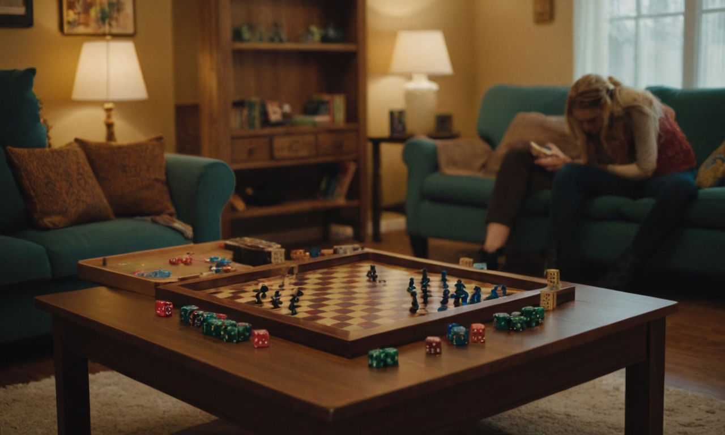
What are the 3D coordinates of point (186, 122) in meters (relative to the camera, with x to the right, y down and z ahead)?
(-0.96, -0.52, 4.54)

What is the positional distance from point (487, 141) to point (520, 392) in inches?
124

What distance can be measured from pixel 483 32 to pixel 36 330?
397 centimetres

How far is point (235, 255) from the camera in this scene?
2436 mm

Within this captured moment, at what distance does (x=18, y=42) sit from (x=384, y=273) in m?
2.58

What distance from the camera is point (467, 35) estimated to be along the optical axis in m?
5.82

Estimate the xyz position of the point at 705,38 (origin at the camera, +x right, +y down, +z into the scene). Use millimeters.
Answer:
(1919, -1000, 4660)

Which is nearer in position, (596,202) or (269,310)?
(269,310)

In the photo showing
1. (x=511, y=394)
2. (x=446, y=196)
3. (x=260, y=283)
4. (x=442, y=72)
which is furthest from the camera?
(x=442, y=72)

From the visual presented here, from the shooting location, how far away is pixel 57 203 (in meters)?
3.07

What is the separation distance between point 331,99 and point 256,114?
1.79 ft

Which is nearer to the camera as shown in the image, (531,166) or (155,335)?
(155,335)

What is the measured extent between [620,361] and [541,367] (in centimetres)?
27

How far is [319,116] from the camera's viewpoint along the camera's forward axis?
4.85 metres

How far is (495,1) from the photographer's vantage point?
5672 mm

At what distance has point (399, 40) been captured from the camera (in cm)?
505

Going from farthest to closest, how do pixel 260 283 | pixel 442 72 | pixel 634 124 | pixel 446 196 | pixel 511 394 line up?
pixel 442 72
pixel 446 196
pixel 634 124
pixel 260 283
pixel 511 394

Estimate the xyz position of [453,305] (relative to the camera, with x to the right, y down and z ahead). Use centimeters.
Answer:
(20, 20, 186)

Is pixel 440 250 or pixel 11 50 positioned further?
pixel 440 250

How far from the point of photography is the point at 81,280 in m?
2.93

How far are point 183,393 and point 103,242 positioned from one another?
147cm

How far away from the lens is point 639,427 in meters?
1.89

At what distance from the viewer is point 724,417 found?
2189 mm
